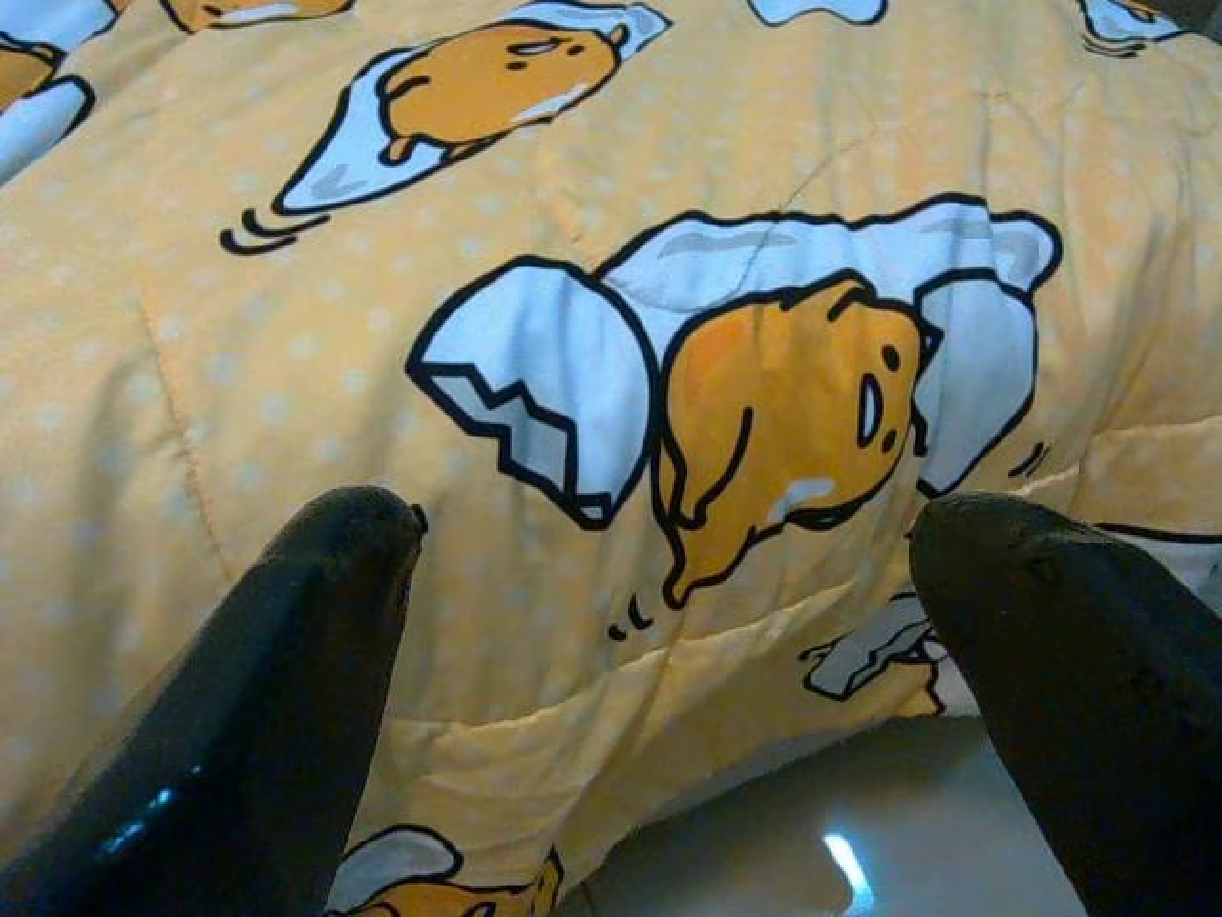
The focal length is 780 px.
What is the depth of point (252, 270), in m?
0.31
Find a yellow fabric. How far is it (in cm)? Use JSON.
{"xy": [965, 161], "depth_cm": 40.1}
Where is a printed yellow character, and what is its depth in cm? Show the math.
Location: (787, 386)
Opposite edges: (717, 316), (827, 528)
Size in pixels = √((827 - 717)² + (528 - 316)²) = 239 px
Real size ≈ 11.4 cm
Depth = focal length × real size / size in pixels = 780 × 11.4 / 239 = 37.2 cm
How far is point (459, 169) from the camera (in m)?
0.36
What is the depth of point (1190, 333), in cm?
40.4
